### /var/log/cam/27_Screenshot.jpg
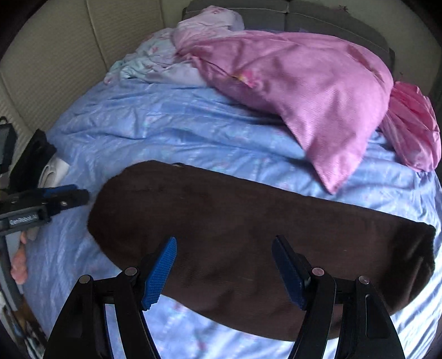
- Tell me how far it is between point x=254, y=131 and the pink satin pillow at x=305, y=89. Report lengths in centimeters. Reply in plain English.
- Best guess: 11.6cm.
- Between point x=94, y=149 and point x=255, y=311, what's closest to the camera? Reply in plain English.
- That's point x=255, y=311.
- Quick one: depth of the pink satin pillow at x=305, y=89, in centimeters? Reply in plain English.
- Approximately 22.5cm.
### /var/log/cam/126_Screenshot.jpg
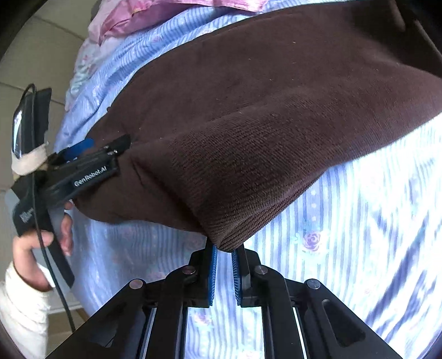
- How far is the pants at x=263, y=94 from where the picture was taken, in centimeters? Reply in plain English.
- I'd estimate 12.2cm.
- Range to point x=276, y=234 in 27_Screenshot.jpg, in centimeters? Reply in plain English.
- Maybe 18.9cm.
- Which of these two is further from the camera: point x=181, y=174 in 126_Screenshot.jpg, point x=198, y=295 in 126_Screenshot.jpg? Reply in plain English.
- Point x=181, y=174 in 126_Screenshot.jpg is further.
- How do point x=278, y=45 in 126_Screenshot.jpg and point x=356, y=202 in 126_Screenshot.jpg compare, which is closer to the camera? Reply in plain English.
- Closer: point x=356, y=202 in 126_Screenshot.jpg
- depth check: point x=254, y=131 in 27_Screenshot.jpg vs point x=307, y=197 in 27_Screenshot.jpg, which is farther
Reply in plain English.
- I'd go with point x=254, y=131 in 27_Screenshot.jpg.
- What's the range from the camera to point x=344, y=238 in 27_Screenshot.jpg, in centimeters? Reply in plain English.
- It's 17.8cm away.
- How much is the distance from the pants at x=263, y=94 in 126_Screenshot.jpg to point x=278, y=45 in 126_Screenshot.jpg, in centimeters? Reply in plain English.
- That's roughly 7.3cm.
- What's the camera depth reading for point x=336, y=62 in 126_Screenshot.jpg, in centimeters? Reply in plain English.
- 10.5cm, roughly.
